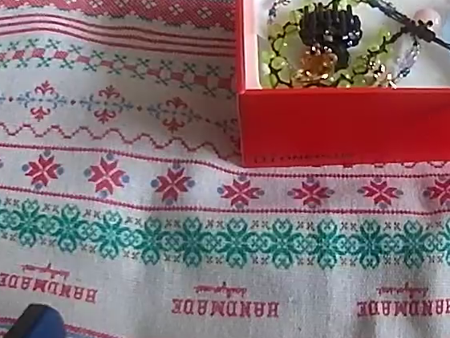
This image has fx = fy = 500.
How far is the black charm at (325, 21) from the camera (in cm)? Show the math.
Actual span ~ 2.4 cm
Edges: (306, 8), (358, 44)
Span in pixels = sqrt((358 - 306)**2 + (44 - 8)**2) = 63 px
Depth = focal length * actual span / span in pixels = 500 * 2.4 / 63 = 19.0 cm
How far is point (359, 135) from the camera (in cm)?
18.7
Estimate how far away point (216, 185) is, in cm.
20.1
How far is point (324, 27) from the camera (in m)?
0.181
